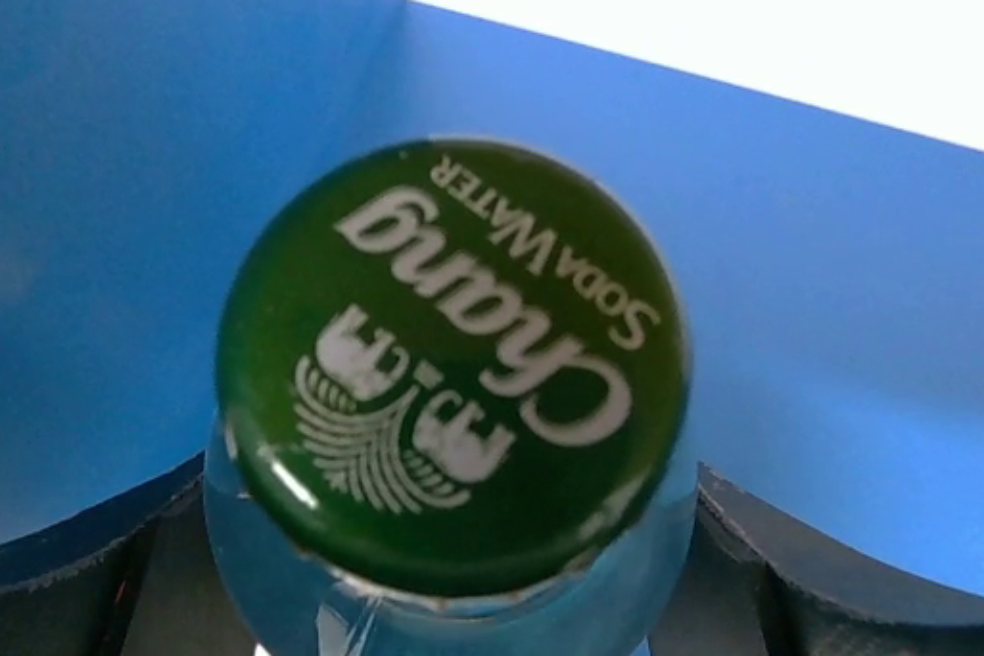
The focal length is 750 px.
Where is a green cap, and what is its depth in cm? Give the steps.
Pixel: (453, 348)
Opposite edges: (217, 369), (689, 369)
Size in pixels = 689 − 217 = 472 px
Physical size ≈ 4.8 cm
Distance from the camera = focal length × physical size ÷ size in pixels = 750 × 4.8 ÷ 472 = 7.6 cm
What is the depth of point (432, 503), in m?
0.07
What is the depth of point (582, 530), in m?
0.07
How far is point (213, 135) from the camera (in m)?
0.14
